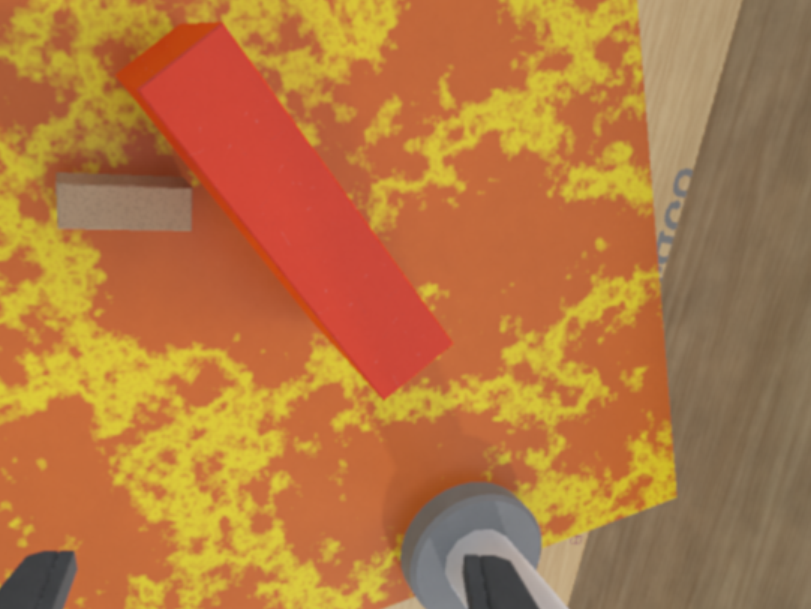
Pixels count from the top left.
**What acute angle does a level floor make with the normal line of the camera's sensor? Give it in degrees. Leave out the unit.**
64

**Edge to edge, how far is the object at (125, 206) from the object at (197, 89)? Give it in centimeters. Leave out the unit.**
0.5

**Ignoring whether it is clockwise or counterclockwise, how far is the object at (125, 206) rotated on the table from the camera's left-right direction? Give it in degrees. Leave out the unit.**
6

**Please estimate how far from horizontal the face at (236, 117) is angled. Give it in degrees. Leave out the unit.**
0

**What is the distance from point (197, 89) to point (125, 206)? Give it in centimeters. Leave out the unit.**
10.6

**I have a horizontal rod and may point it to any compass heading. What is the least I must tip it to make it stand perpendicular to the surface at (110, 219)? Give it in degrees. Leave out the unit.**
89

